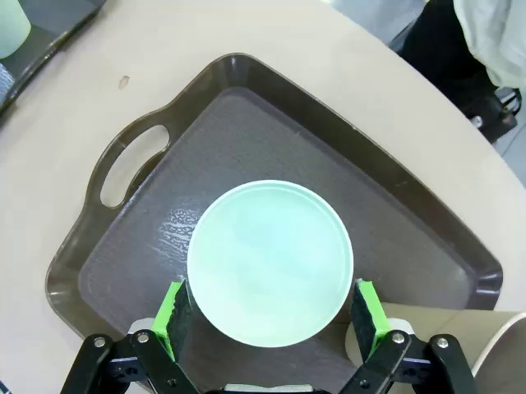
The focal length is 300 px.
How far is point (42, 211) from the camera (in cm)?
22.7
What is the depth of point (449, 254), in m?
0.27
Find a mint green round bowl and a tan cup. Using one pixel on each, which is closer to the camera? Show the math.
Mint green round bowl: at (271, 249), depth ≈ 21.8 cm
Tan cup: at (490, 336), depth ≈ 9.8 cm
Depths: 9.8 < 21.8
Answer: tan cup
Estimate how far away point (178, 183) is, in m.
0.25
